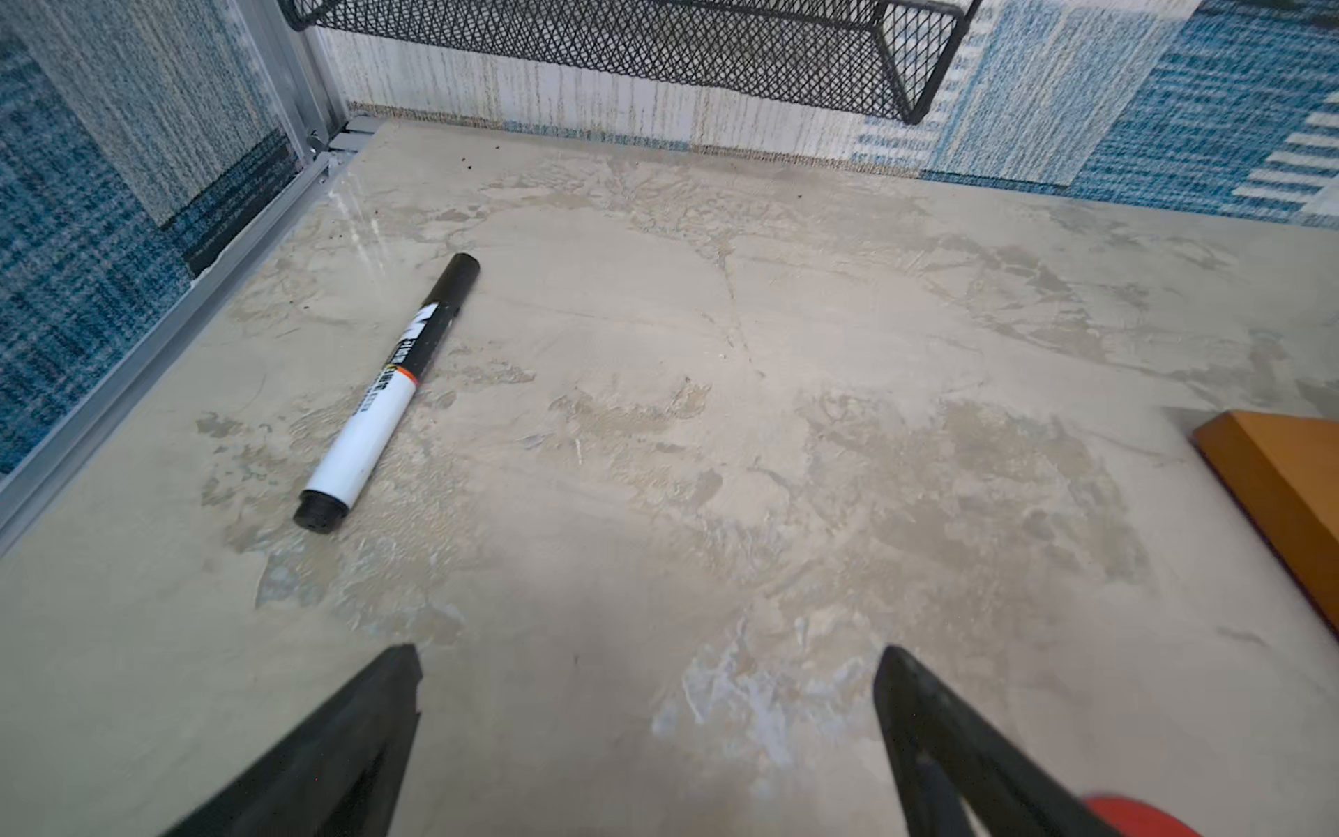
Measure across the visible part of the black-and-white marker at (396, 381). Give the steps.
Actual span ≈ 14.3 cm
Opposite edges: (309, 531), (470, 256)
Span in pixels = √((470 - 309)² + (531 - 256)²) = 319 px
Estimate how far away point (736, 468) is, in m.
0.201
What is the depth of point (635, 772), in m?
0.137
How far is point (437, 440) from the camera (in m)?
0.197
